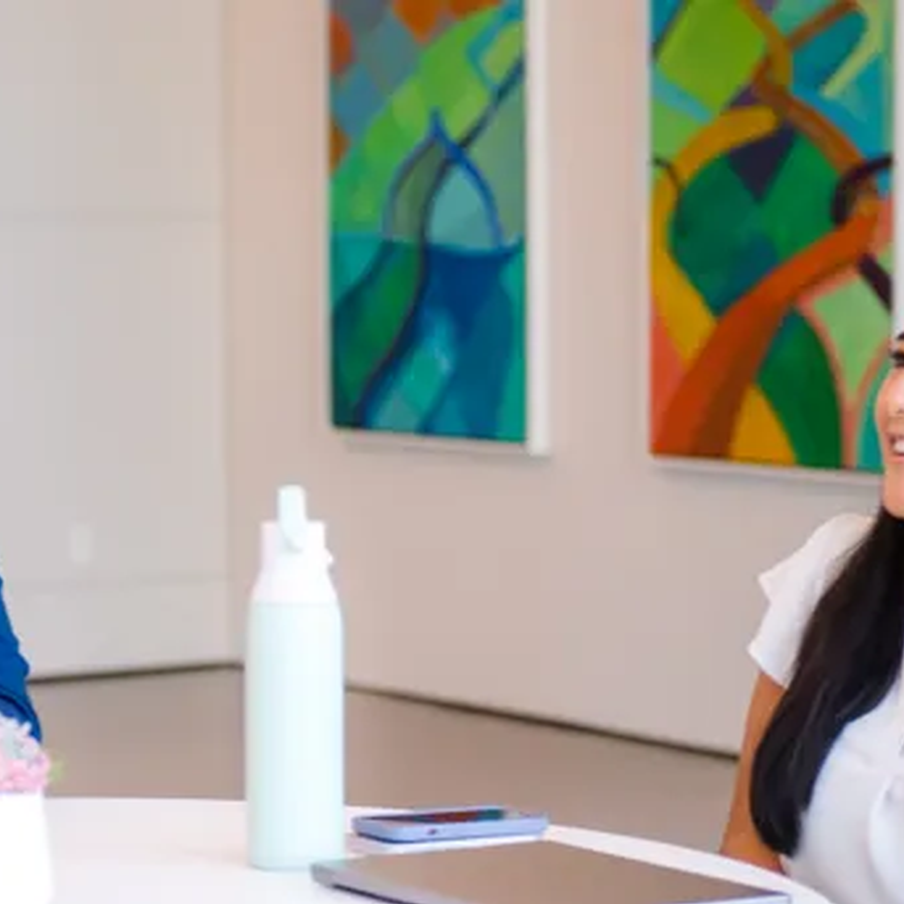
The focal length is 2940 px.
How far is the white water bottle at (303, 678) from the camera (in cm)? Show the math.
Edges: (291, 484), (296, 871)
Physical span ≈ 26.8 cm
Span in pixels = sqrt((296 - 291)^2 + (871 - 484)^2) = 387 px
Depth = focal length * physical span / span in pixels = 2940 * 26.8 / 387 = 203.6 cm
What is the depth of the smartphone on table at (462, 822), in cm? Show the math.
Edges: (352, 831), (546, 819)
Physical span ≈ 14.6 cm
Span in pixels = sqrt((546 - 352)^2 + (831 - 819)^2) = 194 px
Depth = focal length * physical span / span in pixels = 2940 * 14.6 / 194 = 221.3 cm
